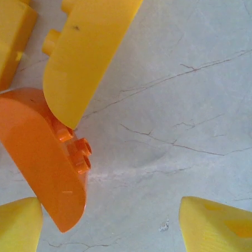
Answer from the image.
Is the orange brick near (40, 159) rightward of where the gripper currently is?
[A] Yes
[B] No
B
